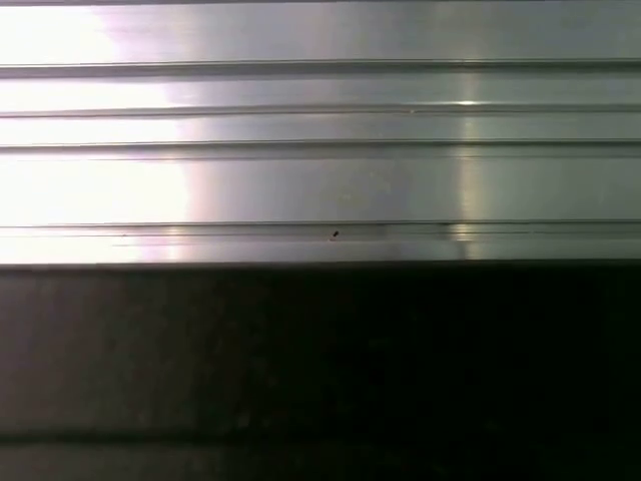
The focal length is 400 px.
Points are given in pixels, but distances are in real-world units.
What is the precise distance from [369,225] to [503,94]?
0.09 m

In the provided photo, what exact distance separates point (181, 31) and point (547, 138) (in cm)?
18.9

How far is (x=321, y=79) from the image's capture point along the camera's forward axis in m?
0.20

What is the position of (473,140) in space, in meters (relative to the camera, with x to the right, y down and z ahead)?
(0.076, -0.052, 0.196)

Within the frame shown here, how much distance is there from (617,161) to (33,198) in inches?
11.49

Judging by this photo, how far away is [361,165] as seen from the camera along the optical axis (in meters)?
0.20

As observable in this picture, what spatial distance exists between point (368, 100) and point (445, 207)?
0.215 ft

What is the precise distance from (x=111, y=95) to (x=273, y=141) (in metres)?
0.08

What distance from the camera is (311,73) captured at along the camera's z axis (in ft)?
0.64

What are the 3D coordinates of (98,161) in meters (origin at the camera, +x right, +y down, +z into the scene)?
(-0.110, -0.042, 0.197)

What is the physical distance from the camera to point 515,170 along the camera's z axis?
0.649 ft

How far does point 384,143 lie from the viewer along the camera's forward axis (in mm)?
198

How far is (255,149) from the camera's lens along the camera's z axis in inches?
7.76

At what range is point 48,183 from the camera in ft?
0.65

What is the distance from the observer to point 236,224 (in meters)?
0.20

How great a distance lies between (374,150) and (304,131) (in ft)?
0.12

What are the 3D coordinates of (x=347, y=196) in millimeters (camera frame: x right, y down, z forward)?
(14, -25, 199)

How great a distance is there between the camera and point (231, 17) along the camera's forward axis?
0.640ft
